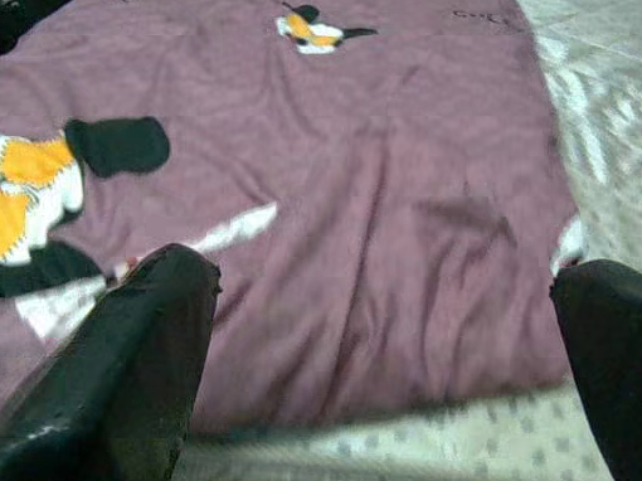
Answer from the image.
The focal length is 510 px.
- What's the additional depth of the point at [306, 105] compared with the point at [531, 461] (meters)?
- 0.238 meters
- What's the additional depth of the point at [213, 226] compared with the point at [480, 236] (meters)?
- 0.053 meters
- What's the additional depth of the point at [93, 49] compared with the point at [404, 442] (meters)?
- 0.325 meters
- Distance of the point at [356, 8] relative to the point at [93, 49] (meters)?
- 0.345 meters
